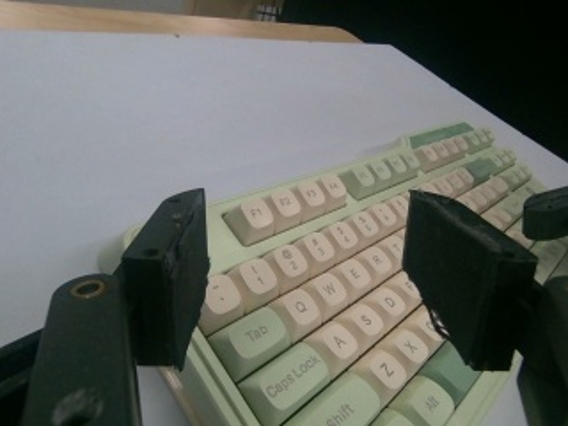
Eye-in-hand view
| point-to-point distance the surface at (316, 256)–the surface at (240, 403) (m) | 0.07 |
| closer to camera (the surface at (240, 403) vs the surface at (54, 137)) | surface at (240, 403) |
| deeper of the surface at (522, 260) and the surface at (494, 398) | surface at (494, 398) |
| farther from camera (the surface at (316, 256) vs the surface at (71, 31)) | surface at (71, 31) |
| the surface at (242, 39) distance from lens (m) | 0.43 |
| the surface at (242, 39) to the surface at (71, 31) straight line (m) | 0.17 |
